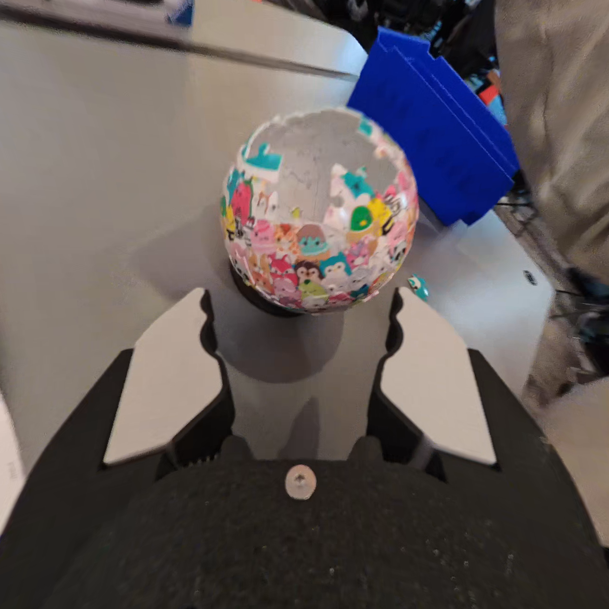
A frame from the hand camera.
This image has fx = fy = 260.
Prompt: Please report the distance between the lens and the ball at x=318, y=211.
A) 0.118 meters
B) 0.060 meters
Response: A

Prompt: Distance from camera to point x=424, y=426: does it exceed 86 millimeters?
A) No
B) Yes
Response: A

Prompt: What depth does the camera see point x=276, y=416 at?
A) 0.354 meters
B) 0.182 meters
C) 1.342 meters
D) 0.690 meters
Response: B

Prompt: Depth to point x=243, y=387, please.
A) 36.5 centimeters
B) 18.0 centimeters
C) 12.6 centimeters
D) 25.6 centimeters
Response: B

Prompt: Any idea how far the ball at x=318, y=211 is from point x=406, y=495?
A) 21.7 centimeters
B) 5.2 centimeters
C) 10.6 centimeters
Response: C

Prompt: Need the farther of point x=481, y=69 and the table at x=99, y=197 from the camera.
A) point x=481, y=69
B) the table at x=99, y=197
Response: A

